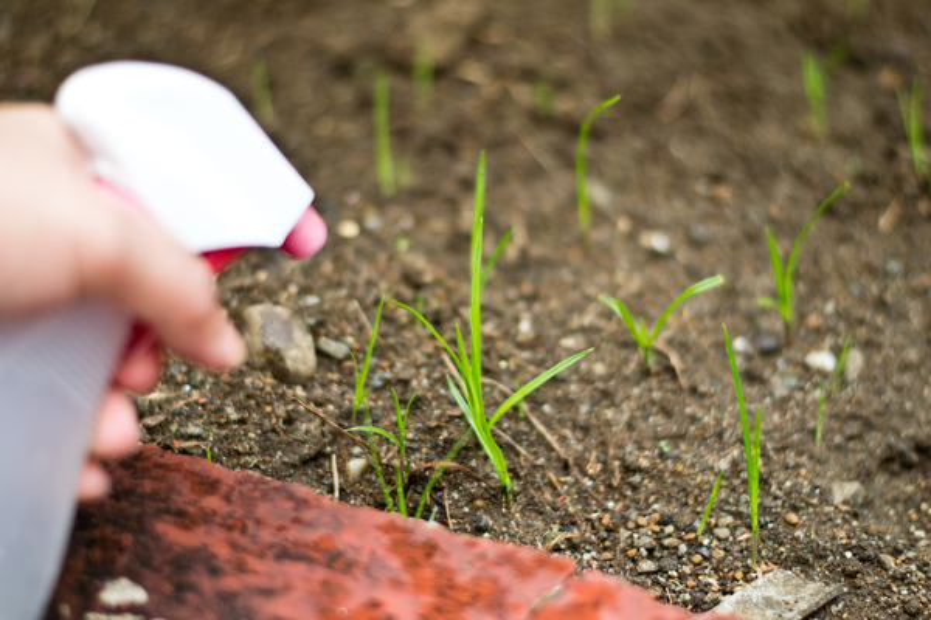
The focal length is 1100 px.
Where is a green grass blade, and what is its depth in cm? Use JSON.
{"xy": [582, 165], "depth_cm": 48.6}
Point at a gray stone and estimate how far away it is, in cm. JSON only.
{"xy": [280, 343], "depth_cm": 40.7}
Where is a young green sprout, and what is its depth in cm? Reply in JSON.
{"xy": [472, 363], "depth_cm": 36.5}
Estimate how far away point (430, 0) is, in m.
0.589
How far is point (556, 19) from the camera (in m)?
0.586
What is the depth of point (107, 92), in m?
0.296
